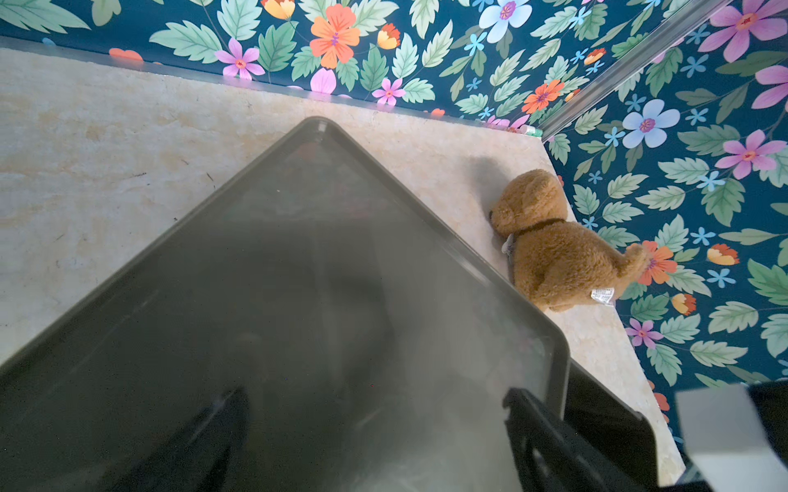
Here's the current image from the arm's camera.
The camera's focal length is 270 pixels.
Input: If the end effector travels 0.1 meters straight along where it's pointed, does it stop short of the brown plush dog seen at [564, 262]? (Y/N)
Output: Y.
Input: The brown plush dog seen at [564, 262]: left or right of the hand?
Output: Right.
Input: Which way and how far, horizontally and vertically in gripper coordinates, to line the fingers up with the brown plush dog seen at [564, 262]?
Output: Right: 0.271 meters, down: 0.111 meters.
